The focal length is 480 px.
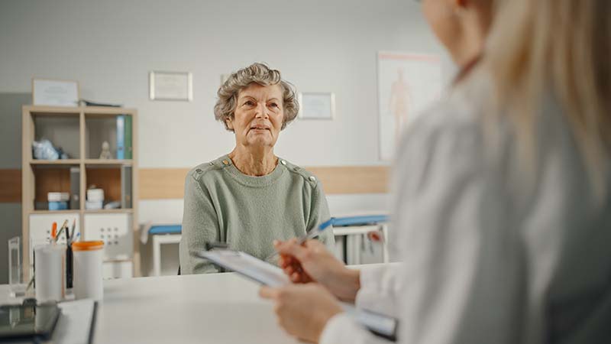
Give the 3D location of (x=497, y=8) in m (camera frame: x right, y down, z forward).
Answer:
(0.24, -0.20, 0.59)

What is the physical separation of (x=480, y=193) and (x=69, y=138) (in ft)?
13.4

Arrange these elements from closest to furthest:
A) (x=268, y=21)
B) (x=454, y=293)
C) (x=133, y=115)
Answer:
(x=454, y=293) → (x=133, y=115) → (x=268, y=21)

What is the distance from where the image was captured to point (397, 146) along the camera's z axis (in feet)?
1.80

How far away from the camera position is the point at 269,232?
6.58ft

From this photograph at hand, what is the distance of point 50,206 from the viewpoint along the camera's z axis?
3.65 meters

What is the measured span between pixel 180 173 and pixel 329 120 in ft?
4.87

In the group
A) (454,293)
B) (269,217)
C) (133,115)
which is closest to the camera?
(454,293)

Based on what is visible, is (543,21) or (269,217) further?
(269,217)

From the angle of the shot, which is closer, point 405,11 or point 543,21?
point 543,21

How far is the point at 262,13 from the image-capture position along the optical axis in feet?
14.6

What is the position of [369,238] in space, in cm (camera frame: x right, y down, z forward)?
(53, 55, 401)

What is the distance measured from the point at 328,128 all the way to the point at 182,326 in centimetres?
372

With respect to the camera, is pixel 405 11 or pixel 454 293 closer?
pixel 454 293

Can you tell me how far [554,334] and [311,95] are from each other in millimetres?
4157

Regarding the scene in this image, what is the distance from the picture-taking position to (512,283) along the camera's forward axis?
1.58ft

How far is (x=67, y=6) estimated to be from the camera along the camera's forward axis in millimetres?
4016

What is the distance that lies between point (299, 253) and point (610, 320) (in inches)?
28.2

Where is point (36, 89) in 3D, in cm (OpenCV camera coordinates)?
(-210, -65, 373)

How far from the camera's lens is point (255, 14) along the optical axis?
4449mm

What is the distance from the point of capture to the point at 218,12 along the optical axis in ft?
14.3

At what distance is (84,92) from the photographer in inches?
158

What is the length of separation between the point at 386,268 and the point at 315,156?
138 inches
